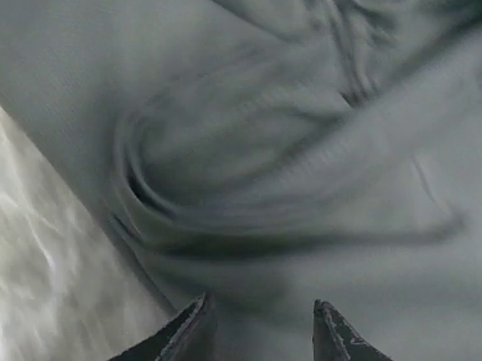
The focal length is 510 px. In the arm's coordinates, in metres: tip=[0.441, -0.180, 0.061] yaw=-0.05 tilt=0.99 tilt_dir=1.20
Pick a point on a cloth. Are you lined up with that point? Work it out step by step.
Cloth: pixel (388, 249)
Where the gripper would land if lowered straight down: (218, 301)
Offset right in the picture ~ 0.079 m
Offset up in the picture ~ 0.022 m
Picture right, in the arm's axes = (cos(yaw), sin(yaw)) = (cos(-0.05), sin(-0.05)) = (0.999, -0.050)
Picture up, in the arm's axes = (-sin(yaw), cos(yaw)) = (0.050, 0.999)
Move = offset right * picture right + offset up * picture up = 0.079 * (0.999, -0.050) + 0.022 * (0.050, 0.999) = (0.080, 0.018) m
New position = tip + move = (0.441, -0.180) + (0.080, 0.018) = (0.521, -0.162) m
Length of the move = sqrt(0.080**2 + 0.018**2) = 0.082 m
Lined up (within 0.02 m)? 0.082 >= 0.02, so no
